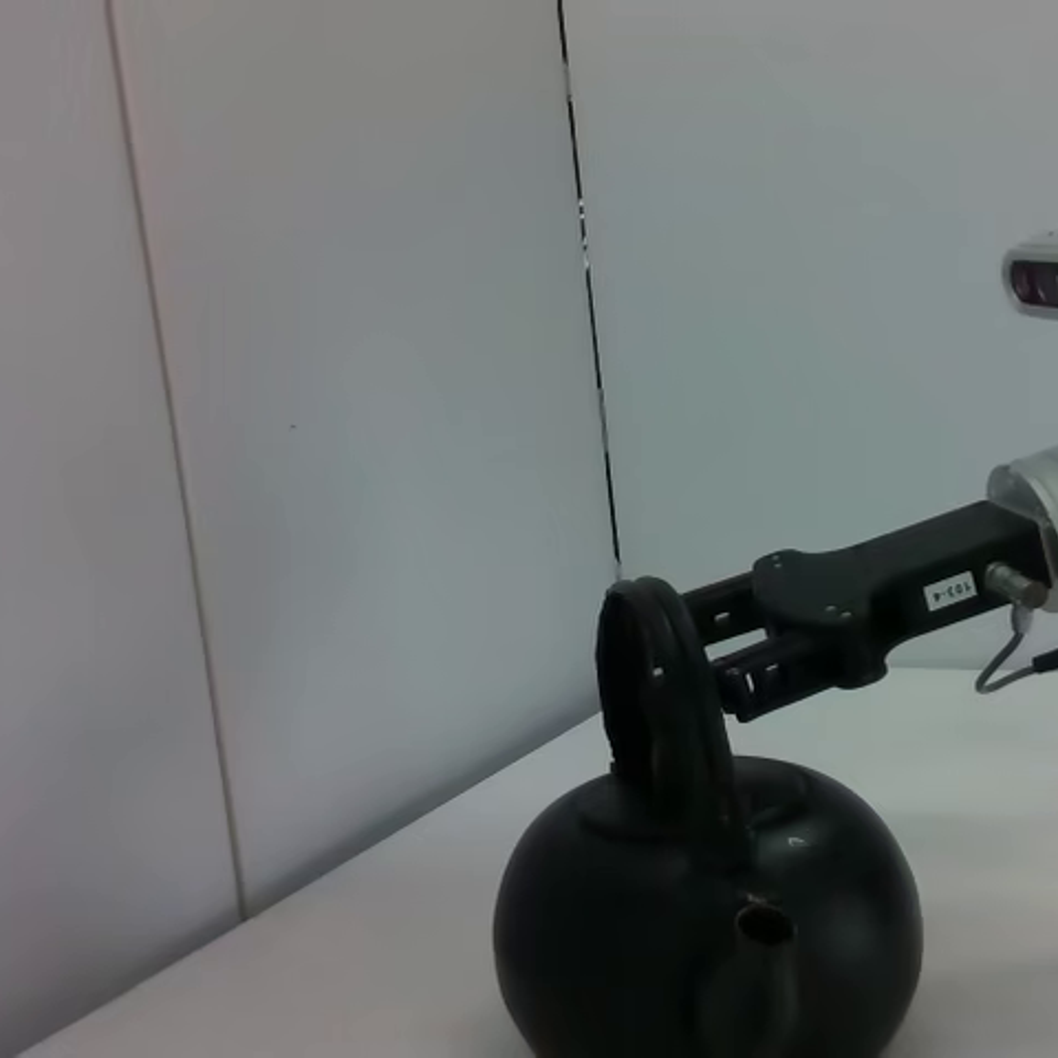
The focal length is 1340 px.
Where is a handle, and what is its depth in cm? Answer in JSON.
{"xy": [662, 710], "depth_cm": 38.2}
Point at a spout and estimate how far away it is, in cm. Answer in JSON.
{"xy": [750, 992], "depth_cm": 36.1}
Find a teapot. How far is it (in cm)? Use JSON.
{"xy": [710, 902], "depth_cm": 36.9}
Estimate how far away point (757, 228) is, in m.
0.87
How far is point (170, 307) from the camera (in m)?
0.59
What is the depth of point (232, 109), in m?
0.63
